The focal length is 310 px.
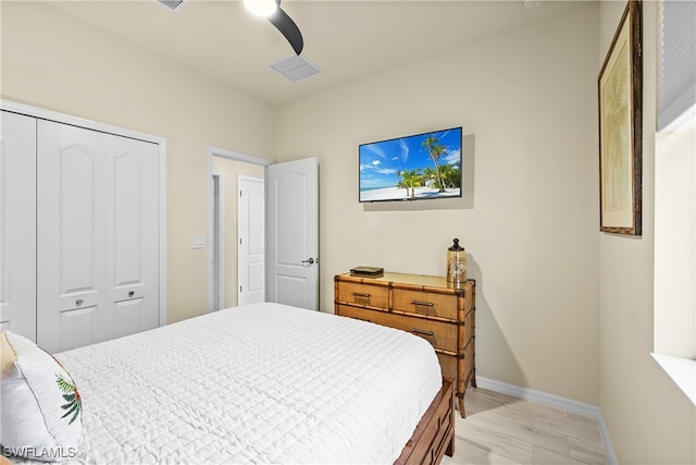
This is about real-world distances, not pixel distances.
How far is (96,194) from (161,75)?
4.03 feet

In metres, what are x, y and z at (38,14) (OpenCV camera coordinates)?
(-2.10, -1.48, 2.11)

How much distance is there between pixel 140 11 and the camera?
7.32 ft

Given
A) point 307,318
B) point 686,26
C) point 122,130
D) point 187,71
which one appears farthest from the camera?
point 187,71

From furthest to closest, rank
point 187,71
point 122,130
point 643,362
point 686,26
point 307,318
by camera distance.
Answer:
point 187,71
point 122,130
point 307,318
point 643,362
point 686,26

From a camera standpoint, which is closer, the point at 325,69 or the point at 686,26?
the point at 686,26

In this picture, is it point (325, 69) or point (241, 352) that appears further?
point (325, 69)

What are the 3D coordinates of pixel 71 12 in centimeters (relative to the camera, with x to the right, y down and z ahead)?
(-199, -158, 224)

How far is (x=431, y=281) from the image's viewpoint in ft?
8.39

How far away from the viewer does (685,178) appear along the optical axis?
1.04 m

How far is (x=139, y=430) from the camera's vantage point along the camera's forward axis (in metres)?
0.94

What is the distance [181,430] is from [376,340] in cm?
99

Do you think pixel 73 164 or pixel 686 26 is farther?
pixel 73 164

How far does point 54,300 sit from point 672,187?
3.42 meters

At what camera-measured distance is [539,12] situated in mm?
2256

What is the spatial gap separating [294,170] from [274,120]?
87 centimetres

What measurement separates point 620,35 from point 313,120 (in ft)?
8.96

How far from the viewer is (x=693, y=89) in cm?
84

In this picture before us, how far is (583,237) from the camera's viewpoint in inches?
86.9

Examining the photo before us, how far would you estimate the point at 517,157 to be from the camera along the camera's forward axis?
8.01 ft

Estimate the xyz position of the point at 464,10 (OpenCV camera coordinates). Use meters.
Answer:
(0.83, -1.58, 2.22)

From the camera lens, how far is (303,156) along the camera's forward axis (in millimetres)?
3701

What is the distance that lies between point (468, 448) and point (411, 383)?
0.93 meters
